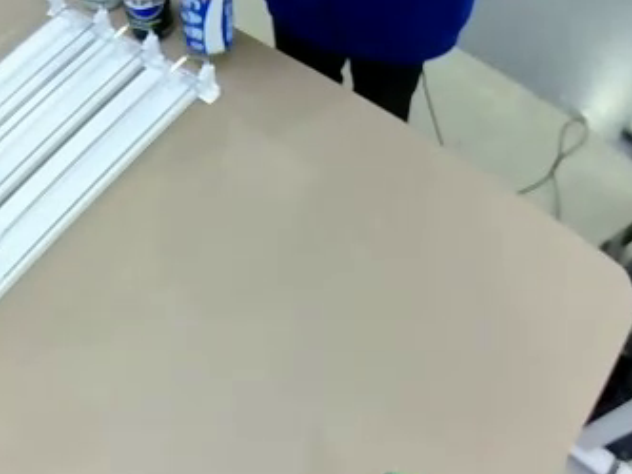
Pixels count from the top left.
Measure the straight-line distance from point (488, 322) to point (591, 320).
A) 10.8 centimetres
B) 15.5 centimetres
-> A
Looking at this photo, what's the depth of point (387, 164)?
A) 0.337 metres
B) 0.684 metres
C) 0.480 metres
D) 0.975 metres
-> B
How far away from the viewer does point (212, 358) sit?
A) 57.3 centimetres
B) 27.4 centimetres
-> A
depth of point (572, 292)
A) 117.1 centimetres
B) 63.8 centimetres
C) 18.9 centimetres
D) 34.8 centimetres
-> B
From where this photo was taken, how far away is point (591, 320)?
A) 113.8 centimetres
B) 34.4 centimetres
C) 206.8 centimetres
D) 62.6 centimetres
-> D
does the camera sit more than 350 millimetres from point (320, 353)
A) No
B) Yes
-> B
